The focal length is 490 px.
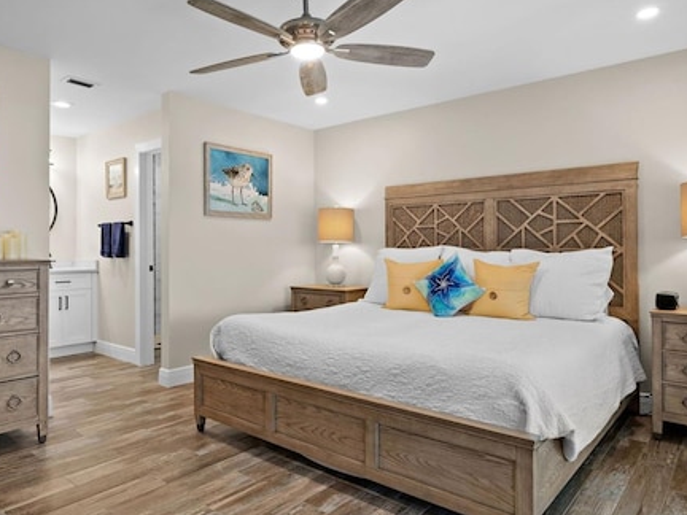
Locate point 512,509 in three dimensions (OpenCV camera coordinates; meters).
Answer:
(0.64, 0.97, 1.89)

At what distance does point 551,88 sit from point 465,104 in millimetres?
730

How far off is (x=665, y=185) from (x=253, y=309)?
3634mm

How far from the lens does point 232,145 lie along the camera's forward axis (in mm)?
4762

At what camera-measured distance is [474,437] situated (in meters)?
1.99

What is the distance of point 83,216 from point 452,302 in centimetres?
458

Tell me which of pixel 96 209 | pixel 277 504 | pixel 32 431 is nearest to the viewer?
pixel 277 504

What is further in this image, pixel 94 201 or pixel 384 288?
pixel 94 201

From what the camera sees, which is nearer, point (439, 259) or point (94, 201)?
point (439, 259)

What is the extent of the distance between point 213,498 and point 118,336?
351 centimetres

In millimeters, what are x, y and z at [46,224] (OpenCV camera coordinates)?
(-2161, -236, 3418)

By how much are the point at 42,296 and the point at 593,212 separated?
3968 mm

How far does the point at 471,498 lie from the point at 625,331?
6.58 feet

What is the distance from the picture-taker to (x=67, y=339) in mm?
5191

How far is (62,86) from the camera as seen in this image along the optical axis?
4003 millimetres

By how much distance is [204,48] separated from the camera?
3.32 m

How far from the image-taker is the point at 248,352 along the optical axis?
2920 millimetres

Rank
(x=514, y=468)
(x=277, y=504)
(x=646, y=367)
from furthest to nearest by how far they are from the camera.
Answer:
(x=646, y=367), (x=277, y=504), (x=514, y=468)

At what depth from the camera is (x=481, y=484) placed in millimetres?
1979

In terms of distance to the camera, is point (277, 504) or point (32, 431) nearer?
point (277, 504)

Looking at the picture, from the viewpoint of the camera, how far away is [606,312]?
3.68 meters

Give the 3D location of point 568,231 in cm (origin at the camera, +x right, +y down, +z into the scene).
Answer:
(178, -20, 401)

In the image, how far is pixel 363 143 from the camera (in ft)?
17.3
